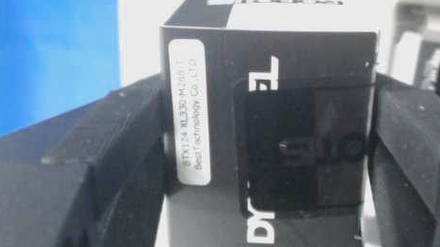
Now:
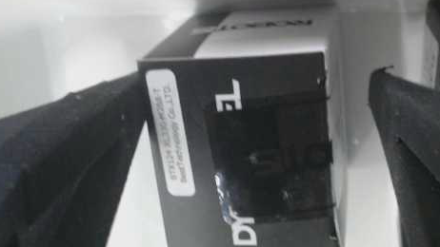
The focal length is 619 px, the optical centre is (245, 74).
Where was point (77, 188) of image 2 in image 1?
on the gripper
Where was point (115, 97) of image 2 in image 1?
on the gripper
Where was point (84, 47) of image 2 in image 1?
hidden
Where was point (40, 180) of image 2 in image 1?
on the gripper
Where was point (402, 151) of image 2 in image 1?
on the gripper
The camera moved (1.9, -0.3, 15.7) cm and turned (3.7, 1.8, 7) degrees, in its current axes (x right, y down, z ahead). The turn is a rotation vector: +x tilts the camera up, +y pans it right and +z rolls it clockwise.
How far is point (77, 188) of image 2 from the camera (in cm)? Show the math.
Match in image 1: it moves with the camera, so can't triangulate
Depth by eye ≈ 12.6 cm
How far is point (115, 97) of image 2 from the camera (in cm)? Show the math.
Match in image 1: it moves with the camera, so can't triangulate
Depth by eye ≈ 13.0 cm
